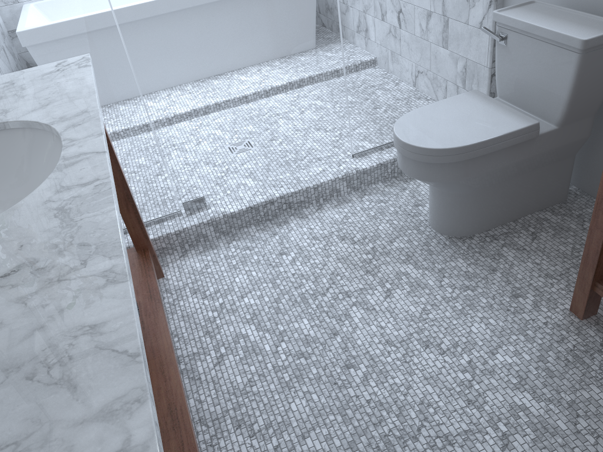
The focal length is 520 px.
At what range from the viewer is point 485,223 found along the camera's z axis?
6.73ft

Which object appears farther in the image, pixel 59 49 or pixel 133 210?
pixel 59 49

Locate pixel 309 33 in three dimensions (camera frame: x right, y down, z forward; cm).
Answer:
(8, -186, 506)

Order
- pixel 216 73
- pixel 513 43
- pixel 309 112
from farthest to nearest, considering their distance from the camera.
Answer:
pixel 216 73, pixel 309 112, pixel 513 43

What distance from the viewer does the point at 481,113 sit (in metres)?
1.89

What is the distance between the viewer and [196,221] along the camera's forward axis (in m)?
2.22

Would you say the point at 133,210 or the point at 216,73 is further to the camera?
the point at 216,73

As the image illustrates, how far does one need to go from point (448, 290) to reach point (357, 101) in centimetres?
310

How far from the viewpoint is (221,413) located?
5.16 feet

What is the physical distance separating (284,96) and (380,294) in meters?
3.10

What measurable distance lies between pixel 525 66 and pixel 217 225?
1355mm

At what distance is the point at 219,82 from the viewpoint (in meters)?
4.73

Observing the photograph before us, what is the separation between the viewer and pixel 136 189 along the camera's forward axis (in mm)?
4111

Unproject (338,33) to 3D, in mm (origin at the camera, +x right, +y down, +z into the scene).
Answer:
(382, -1966, 5340)

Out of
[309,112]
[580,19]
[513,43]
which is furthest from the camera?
[309,112]

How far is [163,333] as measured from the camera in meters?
1.64

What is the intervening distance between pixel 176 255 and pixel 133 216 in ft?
1.15

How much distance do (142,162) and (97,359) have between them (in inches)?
150

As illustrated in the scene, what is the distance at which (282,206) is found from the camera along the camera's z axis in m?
2.32

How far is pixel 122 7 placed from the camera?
14.9ft

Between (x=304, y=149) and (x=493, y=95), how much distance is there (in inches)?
74.1

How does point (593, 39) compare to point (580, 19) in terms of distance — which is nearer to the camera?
point (593, 39)

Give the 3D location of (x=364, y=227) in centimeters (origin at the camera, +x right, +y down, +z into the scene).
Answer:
(27, 1, 220)
